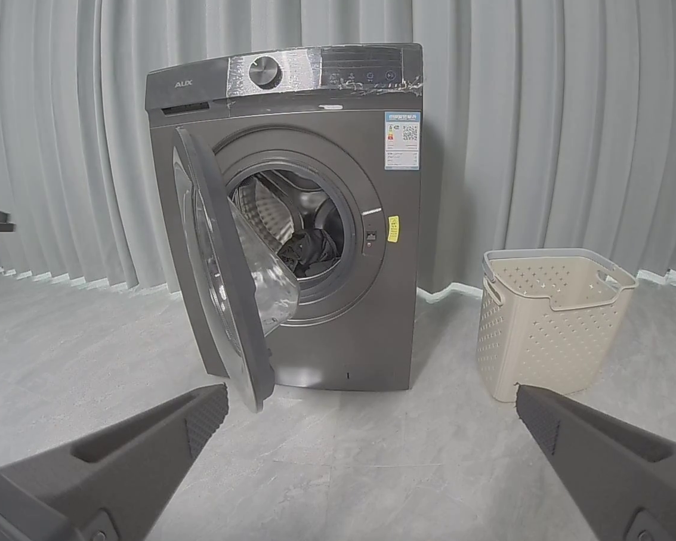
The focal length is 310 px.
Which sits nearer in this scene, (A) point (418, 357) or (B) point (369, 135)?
(B) point (369, 135)

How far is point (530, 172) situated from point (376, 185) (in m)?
0.827

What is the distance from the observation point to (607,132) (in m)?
0.896

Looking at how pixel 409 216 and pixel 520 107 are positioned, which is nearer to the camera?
pixel 409 216

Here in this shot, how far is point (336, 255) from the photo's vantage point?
0.861 meters

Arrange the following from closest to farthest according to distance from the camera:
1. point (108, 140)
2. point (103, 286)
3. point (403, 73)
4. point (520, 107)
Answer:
1. point (403, 73)
2. point (520, 107)
3. point (108, 140)
4. point (103, 286)

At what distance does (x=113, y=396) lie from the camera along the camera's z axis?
2.681 feet

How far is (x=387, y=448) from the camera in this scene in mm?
680

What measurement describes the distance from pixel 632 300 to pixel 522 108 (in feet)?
3.345

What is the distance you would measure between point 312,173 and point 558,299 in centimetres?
83.9

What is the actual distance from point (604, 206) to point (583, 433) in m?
1.476

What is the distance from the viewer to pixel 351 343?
76.3 cm

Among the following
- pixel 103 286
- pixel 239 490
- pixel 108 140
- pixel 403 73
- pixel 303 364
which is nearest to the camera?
pixel 403 73

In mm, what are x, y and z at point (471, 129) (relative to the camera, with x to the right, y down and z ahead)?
(489, -517, 1005)

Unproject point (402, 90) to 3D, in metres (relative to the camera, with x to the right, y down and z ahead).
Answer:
(0.112, -0.320, 0.489)

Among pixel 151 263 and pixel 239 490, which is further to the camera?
pixel 151 263

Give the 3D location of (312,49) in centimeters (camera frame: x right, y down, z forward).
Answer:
(-5.5, -40.6, 48.7)

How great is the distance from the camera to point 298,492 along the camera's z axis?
1.948ft

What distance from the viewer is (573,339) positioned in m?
0.630

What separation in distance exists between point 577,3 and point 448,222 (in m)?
1.023

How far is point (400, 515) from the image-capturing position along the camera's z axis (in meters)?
0.532

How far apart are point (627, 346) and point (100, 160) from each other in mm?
2214

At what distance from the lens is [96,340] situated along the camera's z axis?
106.1 cm
